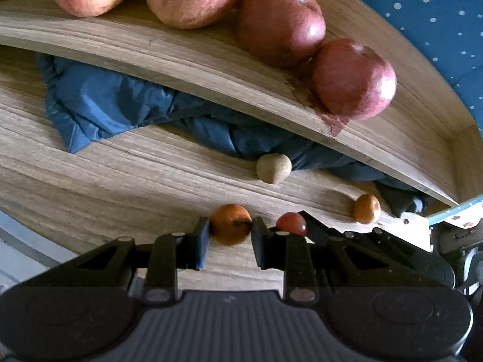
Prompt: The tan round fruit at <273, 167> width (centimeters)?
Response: About 3.1 centimeters

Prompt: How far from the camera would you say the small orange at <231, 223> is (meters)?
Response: About 0.150 meters

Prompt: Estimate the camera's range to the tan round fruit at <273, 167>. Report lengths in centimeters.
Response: About 20.1 centimeters

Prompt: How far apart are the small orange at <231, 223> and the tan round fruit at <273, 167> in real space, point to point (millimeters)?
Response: About 70 millimeters

